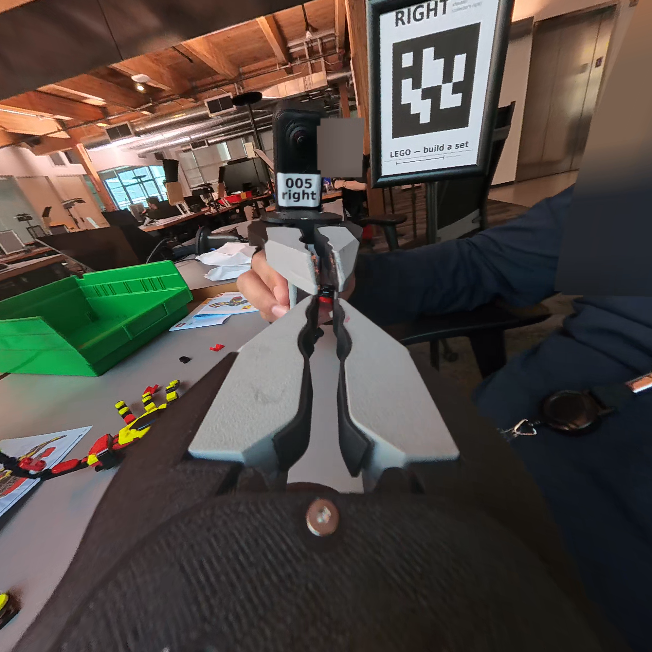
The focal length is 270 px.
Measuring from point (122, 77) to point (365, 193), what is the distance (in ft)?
17.033

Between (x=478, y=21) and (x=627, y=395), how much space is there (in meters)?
0.666

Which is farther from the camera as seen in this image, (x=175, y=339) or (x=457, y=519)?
(x=175, y=339)

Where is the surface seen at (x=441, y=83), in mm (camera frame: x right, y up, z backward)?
(226, 474, -535)

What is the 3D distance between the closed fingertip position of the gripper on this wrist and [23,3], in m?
5.272

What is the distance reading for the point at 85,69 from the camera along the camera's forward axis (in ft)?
10.150

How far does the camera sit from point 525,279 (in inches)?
13.82

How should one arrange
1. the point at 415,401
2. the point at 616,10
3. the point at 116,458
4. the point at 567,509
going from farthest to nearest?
1. the point at 616,10
2. the point at 116,458
3. the point at 567,509
4. the point at 415,401

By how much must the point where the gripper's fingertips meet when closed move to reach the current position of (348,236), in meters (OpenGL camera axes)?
(0.017, 0.050, -0.046)

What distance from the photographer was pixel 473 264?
1.206 ft

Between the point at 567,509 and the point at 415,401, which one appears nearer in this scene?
the point at 415,401

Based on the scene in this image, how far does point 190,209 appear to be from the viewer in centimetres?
365.2

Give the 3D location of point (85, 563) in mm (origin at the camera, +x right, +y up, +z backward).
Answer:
(-42, -41, -47)

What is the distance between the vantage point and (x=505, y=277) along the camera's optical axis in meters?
0.361

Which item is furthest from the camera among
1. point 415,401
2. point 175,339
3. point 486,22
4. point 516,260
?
point 486,22

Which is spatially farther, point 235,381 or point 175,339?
point 175,339

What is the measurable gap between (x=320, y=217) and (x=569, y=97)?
256.05 inches

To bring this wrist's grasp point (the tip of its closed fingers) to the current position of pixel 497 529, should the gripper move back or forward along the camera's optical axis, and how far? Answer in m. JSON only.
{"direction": "back", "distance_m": 0.102}

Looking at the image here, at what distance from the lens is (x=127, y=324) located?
0.401 m

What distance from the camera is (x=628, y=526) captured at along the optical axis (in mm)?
141

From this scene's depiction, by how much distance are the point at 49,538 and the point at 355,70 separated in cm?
406.5

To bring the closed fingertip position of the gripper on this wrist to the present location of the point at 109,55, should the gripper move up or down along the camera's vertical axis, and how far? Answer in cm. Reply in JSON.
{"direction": "up", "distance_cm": 296.9}

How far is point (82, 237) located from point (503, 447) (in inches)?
44.33

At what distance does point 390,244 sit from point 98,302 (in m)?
1.035

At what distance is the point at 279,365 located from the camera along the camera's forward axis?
0.293 ft

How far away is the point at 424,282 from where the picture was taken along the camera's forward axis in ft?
1.200

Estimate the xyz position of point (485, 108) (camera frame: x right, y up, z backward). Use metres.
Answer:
(0.314, 0.427, -0.538)
